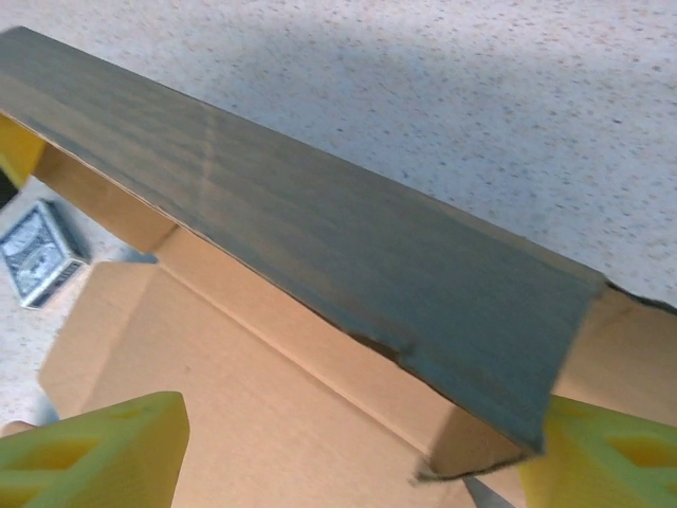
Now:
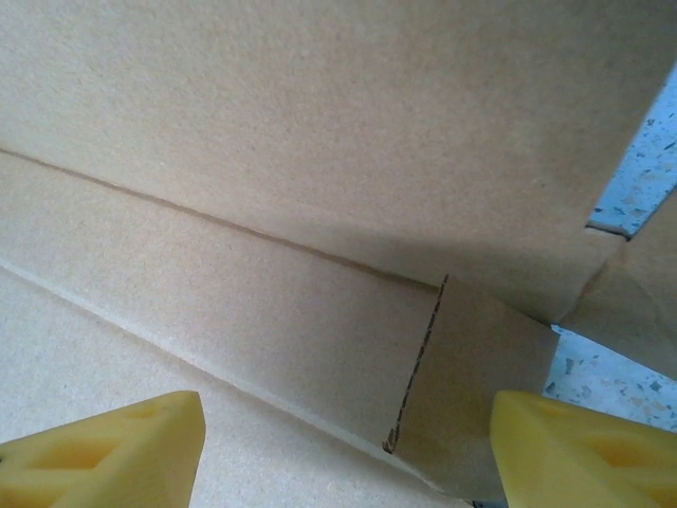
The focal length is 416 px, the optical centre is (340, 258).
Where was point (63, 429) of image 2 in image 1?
on the gripper
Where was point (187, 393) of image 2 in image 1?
on the gripper
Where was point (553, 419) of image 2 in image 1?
on the gripper
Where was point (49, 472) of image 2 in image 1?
on the gripper
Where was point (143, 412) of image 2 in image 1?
on the gripper
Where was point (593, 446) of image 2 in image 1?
on the gripper
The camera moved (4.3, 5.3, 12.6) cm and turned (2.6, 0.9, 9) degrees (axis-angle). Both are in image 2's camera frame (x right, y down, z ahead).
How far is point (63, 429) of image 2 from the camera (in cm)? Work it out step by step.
In image 1: it moves with the camera, so can't triangulate
Depth by eye ≈ 7.2 cm
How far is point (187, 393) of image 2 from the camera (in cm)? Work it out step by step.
In image 1: it moves with the camera, so can't triangulate
Depth by eye ≈ 8.8 cm
